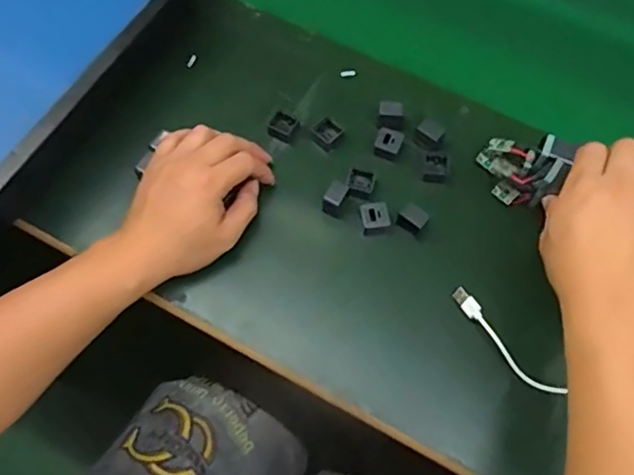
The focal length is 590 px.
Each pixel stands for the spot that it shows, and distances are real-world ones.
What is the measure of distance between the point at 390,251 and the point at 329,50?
0.244m

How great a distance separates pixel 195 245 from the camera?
491 millimetres

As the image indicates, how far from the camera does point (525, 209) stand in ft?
1.830

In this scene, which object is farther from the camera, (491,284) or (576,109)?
(576,109)

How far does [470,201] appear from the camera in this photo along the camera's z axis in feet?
1.816

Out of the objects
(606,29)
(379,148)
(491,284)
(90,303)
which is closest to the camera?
(90,303)

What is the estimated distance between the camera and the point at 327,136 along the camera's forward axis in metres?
0.576

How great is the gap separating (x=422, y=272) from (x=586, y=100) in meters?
0.547

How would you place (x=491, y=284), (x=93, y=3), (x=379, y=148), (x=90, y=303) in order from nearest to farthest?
(x=90, y=303), (x=491, y=284), (x=379, y=148), (x=93, y=3)

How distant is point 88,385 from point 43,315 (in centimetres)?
53.2

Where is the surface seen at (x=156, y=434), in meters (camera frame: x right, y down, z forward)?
(-0.151, 0.186, 0.585)

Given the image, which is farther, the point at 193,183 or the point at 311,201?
the point at 311,201

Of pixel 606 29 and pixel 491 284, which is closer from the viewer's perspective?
pixel 491 284

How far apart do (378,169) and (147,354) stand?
22.21 inches

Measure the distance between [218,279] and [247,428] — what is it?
0.175 metres

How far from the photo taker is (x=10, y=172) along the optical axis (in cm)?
48.4

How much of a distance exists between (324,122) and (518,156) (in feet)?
0.623

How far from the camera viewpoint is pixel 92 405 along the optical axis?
3.066 ft

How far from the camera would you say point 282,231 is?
0.549 meters

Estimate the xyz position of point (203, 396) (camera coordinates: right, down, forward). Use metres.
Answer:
(-0.113, 0.158, 0.613)

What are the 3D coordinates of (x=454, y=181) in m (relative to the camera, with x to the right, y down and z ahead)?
(0.132, -0.055, 0.562)

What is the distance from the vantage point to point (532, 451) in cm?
47.9

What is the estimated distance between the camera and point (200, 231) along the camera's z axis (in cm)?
48.7
